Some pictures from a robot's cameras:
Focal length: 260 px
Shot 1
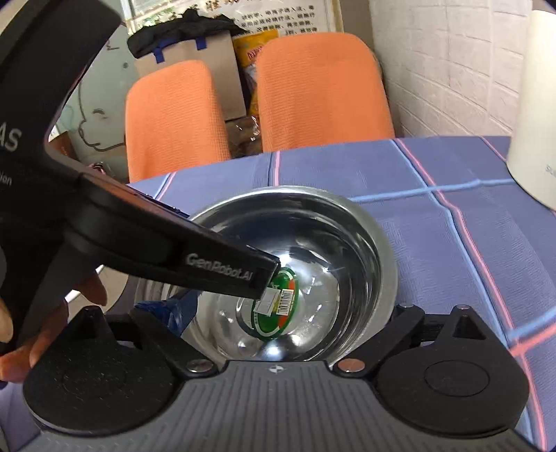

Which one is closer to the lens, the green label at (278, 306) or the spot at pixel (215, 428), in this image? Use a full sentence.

The green label at (278, 306) and the spot at pixel (215, 428) differ in depth, and the closer of them is the spot at pixel (215, 428).

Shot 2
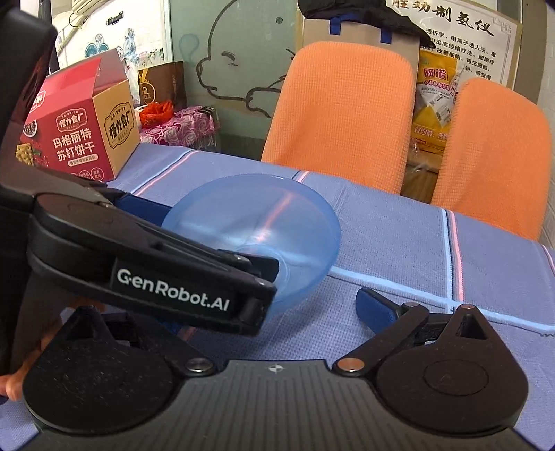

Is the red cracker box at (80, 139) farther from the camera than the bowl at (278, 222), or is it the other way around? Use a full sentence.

Checking the red cracker box at (80, 139) against the bowl at (278, 222), the farther from the camera turns out to be the red cracker box.

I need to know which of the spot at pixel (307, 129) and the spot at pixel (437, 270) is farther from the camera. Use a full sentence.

Of the spot at pixel (307, 129) and the spot at pixel (437, 270), the more distant from the viewpoint is the spot at pixel (307, 129).

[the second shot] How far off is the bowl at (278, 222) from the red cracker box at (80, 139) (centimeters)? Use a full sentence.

A straight line from the red cracker box at (80, 139) to the bowl at (278, 222) would be 27.3 centimetres long.

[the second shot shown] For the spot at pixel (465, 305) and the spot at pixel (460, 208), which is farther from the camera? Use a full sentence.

Between the spot at pixel (465, 305) and the spot at pixel (460, 208), the one lying at greater depth is the spot at pixel (460, 208).

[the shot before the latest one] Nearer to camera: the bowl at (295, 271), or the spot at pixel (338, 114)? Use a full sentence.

Comparing the bowl at (295, 271) with the spot at pixel (338, 114), the nearer to the camera is the bowl at (295, 271).

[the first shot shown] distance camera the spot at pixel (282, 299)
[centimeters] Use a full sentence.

The distance from the camera to the spot at pixel (282, 299) comes out to 14.2 centimetres.

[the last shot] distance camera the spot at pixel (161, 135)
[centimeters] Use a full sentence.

The estimated depth of the spot at pixel (161, 135) from the camera is 104.2 centimetres.

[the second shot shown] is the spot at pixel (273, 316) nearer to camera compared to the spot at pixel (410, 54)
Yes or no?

Yes

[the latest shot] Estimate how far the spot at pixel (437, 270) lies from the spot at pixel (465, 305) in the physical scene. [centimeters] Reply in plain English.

Straight-line distance, the spot at pixel (465, 305) to the spot at pixel (437, 270): 11.0 centimetres.

